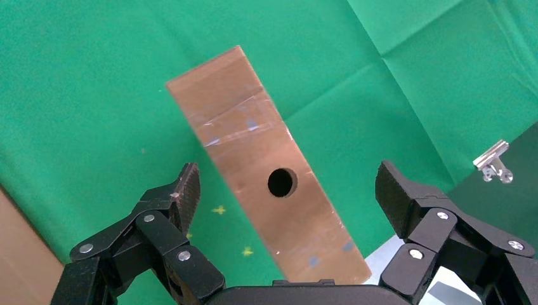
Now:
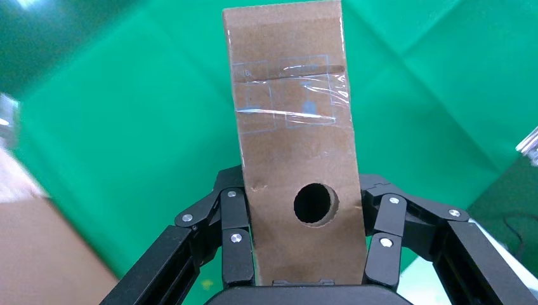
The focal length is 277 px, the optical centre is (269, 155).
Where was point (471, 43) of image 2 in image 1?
[450, 54]
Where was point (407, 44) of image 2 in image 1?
[390, 43]
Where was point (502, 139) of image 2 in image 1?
[462, 154]
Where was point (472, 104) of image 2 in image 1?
[441, 115]
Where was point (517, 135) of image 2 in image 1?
[474, 151]
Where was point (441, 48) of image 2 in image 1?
[422, 54]
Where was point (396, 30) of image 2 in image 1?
[381, 27]
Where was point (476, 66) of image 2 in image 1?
[451, 78]
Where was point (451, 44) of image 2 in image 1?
[432, 52]
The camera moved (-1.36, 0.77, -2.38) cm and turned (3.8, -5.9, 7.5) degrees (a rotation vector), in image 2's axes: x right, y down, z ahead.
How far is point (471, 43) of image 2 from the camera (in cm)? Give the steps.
Same point in image 1: (450, 54)
Lens distortion: small
Corrected for the turn = (450, 54) rotated by (-3.8, 5.9, -7.5) degrees = (473, 42)
Parallax in x = 473 - 471 = 2 px, too small to triangulate
Depth by eye: about 47.6 cm
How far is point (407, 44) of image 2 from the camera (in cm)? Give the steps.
Same point in image 1: (390, 43)
Lens distortion: small
Corrected for the turn = (390, 43) rotated by (-3.8, 5.9, -7.5) degrees = (407, 42)
Parallax in y = 42 - 44 = -2 px, too small to triangulate
Depth by eye: about 45.9 cm
